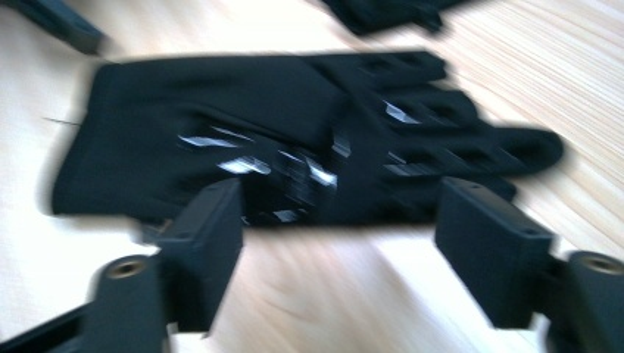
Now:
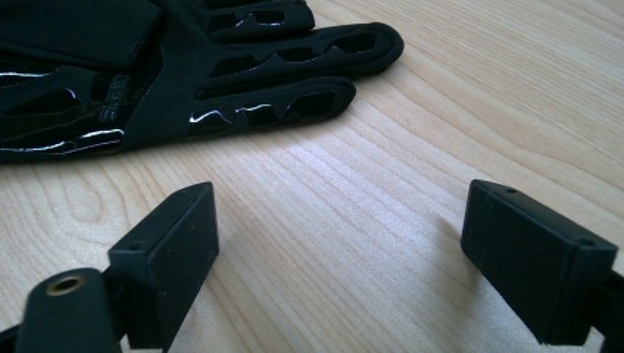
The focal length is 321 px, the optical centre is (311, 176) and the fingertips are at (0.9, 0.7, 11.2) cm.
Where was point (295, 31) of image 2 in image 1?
[462, 128]
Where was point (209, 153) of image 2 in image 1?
[377, 236]
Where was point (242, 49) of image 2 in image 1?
[415, 140]
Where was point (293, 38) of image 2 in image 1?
[461, 135]
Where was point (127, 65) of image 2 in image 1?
[310, 142]
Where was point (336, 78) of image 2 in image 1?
[501, 179]
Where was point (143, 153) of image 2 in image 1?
[318, 229]
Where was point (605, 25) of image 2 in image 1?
out of view
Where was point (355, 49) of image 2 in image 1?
[520, 152]
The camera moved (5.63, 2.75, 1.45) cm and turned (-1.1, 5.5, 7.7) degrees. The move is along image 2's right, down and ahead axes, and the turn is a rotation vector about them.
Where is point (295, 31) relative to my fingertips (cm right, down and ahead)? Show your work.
Match in image 1: (462, 128)
Lens distortion: small
Corrected for the turn = (462, 128) rotated by (1.1, -5.5, -7.7) degrees = (419, 107)
Shift in x = 419 - 295 = 124 px
Pixels from centre = 419 - 311 = 108 px
Depth = (focal length · move right - pixels from centre · move ahead) / shift = (321 · 5.63 - 108 · 1.45) / 124 = (1807.23 - 156.6) / 124 = 1650.63 / 124 = 13.3 cm
Right of the camera = (x - centre x) · depth / focal length = (295 - 311) · 13.3 / 321 = -0.7 cm
Down from the camera = (y - centre y) · depth / focal length = (31 - 176) · 13.3 / 321 = -6.0 cm
Offset = (right, down, depth) - fingertips = (-0.7, -6.0, 13.3) - (0.9, 0.7, 11.2) = (-1.6, -6.7, 2.1) cm
Would the fingertips close on that exact spot? no
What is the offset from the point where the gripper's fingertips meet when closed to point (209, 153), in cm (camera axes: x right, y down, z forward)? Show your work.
Match in image 1: (377, 236)
Lens distortion: small
Corrected for the turn = (377, 236) rotated by (1.1, -5.5, -7.7) degrees = (352, 222)
Shift in x = 352 - 209 = 143 px
Pixels from centre = 352 - 311 = 41 px
Depth = (focal length · move right - pixels from centre · move ahead) / shift = (321 · 5.63 - 41 · 1.45) / 143 = (1807.23 - 59.45) / 143 = 1747.78 / 143 = 12.2 cm
Right of the camera = (x - centre x) · depth / focal length = (209 - 311) · 12.2 / 321 = -3.9 cm
Down from the camera = (y - centre y) · depth / focal length = (153 - 176) · 12.2 / 321 = -0.9 cm
Offset = (right, down, depth) - fingertips = (-3.9, -0.9, 12.2) - (0.9, 0.7, 11.2) = (-4.8, -1.6, 1.0) cm
Would the fingertips close on that exact spot? maybe
